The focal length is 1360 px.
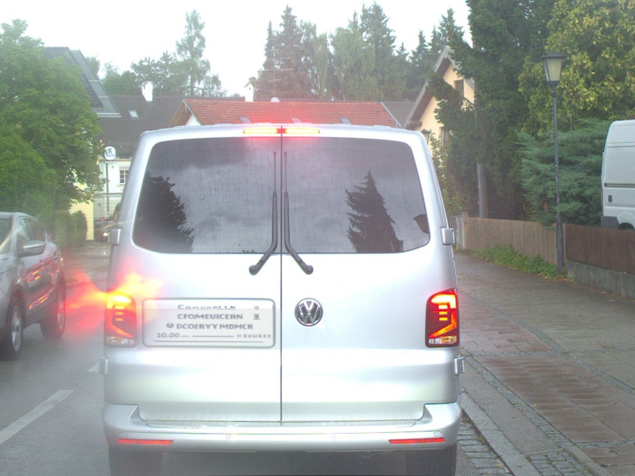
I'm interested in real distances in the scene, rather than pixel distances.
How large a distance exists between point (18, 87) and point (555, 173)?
29865 millimetres

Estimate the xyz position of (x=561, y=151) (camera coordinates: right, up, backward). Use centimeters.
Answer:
(491, 173, -2739)

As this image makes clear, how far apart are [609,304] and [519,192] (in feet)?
44.9

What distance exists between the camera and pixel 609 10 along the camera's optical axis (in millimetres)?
28436

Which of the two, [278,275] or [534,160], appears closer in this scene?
[278,275]

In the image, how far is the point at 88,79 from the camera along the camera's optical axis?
5352 centimetres

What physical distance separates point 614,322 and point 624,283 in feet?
14.7

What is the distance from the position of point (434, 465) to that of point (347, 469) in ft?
1.39

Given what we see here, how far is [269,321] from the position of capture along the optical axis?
6.54 m

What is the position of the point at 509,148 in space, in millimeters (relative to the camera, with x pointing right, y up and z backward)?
(4561, 2103, -32332)

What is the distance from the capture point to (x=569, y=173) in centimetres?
2644

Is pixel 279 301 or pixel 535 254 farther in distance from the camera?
pixel 535 254

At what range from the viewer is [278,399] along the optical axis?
6.52 meters

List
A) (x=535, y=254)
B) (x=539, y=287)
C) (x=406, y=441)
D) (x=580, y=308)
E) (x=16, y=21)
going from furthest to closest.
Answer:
1. (x=16, y=21)
2. (x=535, y=254)
3. (x=539, y=287)
4. (x=580, y=308)
5. (x=406, y=441)

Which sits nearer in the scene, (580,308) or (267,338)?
(267,338)

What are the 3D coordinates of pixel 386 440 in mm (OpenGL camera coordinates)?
(332, -965, -6507)

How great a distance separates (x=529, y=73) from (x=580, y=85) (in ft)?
13.4

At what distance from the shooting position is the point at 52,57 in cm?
5725

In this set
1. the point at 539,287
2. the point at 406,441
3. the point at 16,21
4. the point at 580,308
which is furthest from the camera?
the point at 16,21

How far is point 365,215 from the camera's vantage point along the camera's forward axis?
258 inches

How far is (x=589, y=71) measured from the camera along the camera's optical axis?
27.7 m

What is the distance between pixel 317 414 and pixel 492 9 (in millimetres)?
26222

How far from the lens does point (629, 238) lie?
69.0 feet
